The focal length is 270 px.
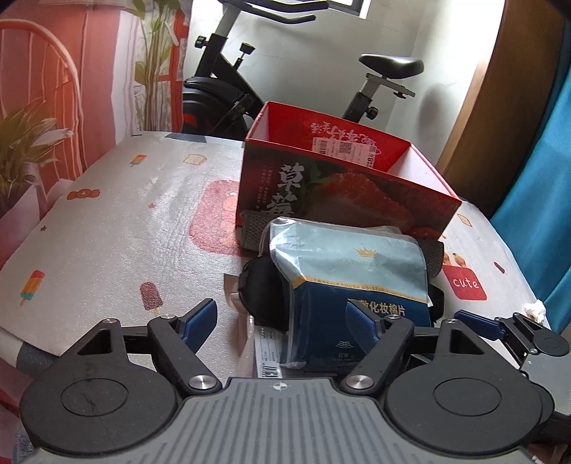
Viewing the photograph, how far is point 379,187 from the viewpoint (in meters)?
0.306

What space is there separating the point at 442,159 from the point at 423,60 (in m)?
0.530

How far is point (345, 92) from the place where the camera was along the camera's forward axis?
1.082 m

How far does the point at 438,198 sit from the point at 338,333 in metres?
0.241

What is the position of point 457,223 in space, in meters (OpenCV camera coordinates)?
(0.420, -0.040, 0.535)

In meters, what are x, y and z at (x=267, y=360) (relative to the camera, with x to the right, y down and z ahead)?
(-0.010, 0.093, 0.193)

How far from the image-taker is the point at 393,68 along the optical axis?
724mm

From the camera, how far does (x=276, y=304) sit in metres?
0.231

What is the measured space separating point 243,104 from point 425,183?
0.728 m

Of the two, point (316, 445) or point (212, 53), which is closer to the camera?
point (316, 445)

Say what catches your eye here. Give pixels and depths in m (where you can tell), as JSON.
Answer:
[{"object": "grey mesh roll", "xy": [254, 228]}, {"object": "open red strawberry box", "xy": [342, 179], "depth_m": 0.305}, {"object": "blue cotton-pad pack", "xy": [342, 272], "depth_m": 0.213}, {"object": "exercise bike", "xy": [229, 89], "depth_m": 0.841}, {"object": "black fabric pouch", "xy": [264, 286], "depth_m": 0.240}]

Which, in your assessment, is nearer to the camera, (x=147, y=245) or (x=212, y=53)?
(x=147, y=245)

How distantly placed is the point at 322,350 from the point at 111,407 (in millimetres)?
158

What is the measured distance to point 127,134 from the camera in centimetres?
51.9

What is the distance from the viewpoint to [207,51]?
75.0cm

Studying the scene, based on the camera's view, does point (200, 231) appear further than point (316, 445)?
Yes

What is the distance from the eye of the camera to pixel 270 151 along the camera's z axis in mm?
290

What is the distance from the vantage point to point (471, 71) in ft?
1.756
